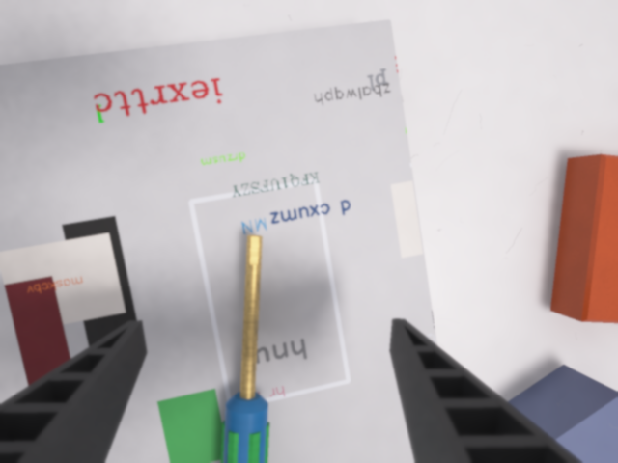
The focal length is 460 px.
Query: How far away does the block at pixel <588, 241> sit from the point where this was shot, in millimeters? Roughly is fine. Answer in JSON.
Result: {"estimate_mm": 196}
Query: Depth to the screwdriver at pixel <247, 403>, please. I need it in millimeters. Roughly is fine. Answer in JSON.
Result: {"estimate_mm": 159}
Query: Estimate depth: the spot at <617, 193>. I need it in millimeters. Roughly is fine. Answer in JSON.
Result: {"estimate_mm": 193}
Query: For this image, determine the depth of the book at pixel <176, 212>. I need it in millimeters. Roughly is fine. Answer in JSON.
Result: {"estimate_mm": 163}
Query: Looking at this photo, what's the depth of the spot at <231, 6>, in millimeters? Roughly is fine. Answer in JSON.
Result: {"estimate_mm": 185}
